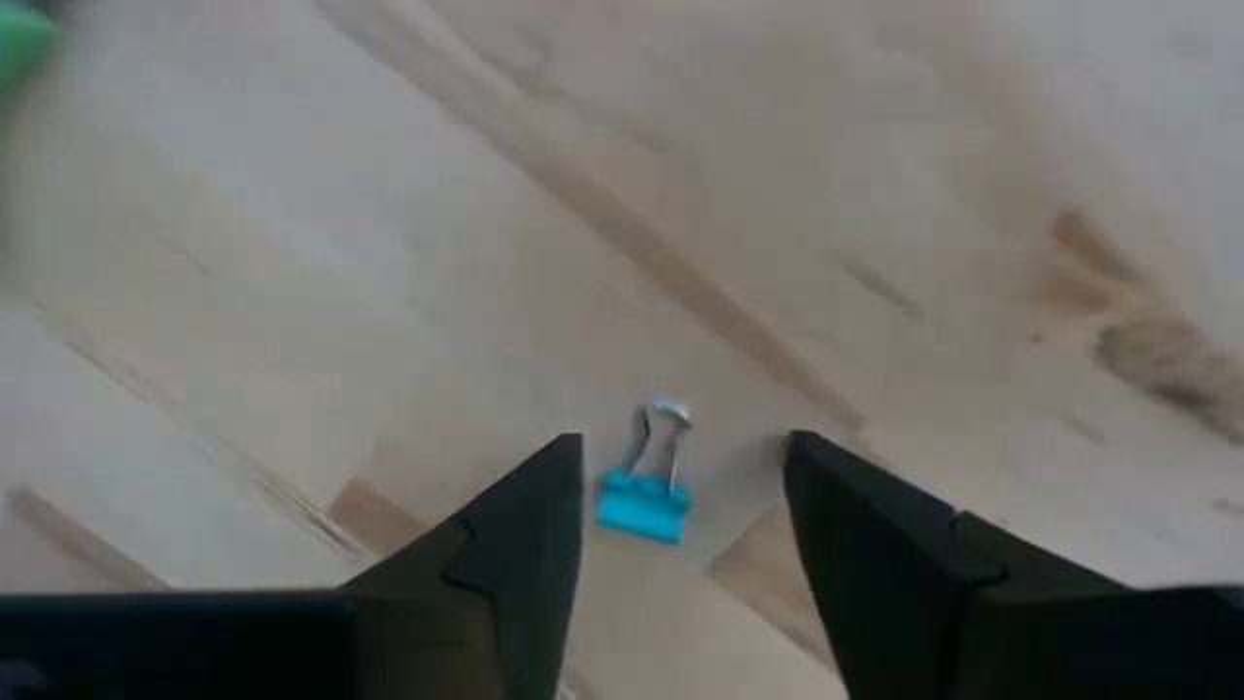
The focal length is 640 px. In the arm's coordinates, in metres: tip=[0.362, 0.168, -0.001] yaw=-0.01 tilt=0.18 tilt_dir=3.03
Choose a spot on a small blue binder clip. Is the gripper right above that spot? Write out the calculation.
Small blue binder clip: pixel (646, 498)
Where the gripper would land: (699, 443)
Error right in the image ≈ -0.009 m
Error up in the image ≈ -0.010 m
Image right, in the arm's axes = (cos(yaw), sin(yaw)) = (cos(-0.01), sin(-0.01)) = (1.000, -0.010)
Image up, in the arm's axes = (-sin(yaw), cos(yaw)) = (0.010, 1.000)
Move = error right × image right + error up × image up = -0.009 × (1.000, -0.010) + (-0.010) × (0.010, 1.000) = (-0.009, -0.010) m
New position = tip + move = (0.362, 0.168) + (-0.009, -0.010) = (0.353, 0.158) m
Length of the move = √((-0.009)² + (-0.010)²) = 0.013 m
Lined up (within 0.02 m)? 0.013 < 0.02, so yes
